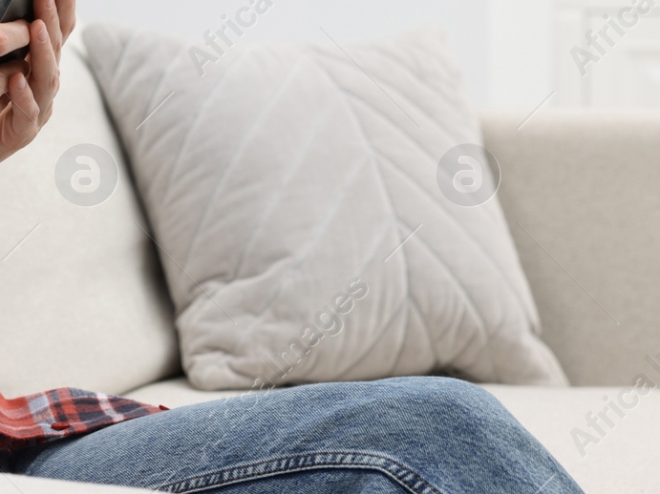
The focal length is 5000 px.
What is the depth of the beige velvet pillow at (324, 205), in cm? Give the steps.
Opposite edges: (88, 29), (567, 381)
True size ~ 46.5 cm
Size in pixels = sqrt((567 - 88)**2 + (381 - 29)**2) = 594 px
Distance = focal length * true size / size in pixels = 5000 * 46.5 / 594 = 391.4 cm
